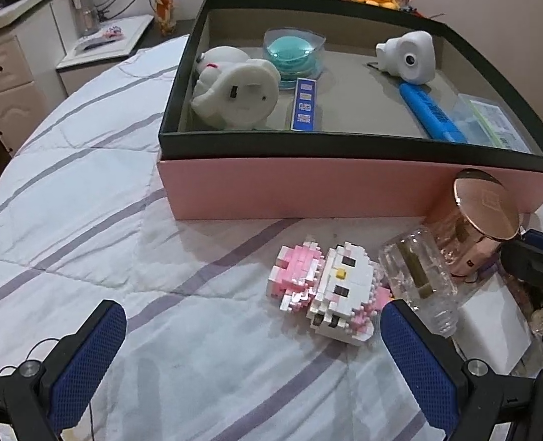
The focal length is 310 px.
> please estimate depth for the white piggy bank at (233, 89)
A) 0.165 m
B) 0.242 m
A)
> Give the range difference of the teal case at (293, 52) relative to the copper cap at (478, 214).
A) 0.049 m
B) 0.025 m
C) 0.097 m
C)
> Guess how far point (449, 168) is from the lens.
A) 0.143 m
B) 0.231 m
A)
> which one is more distant the blue stick at (433, 112) or the pink-and-white block kitty at (333, 285)
A) the blue stick
B) the pink-and-white block kitty
A)
> I need to know if the pink box at (308, 189) is closer than 0.08 m to the camera.
A) Yes
B) No
B)
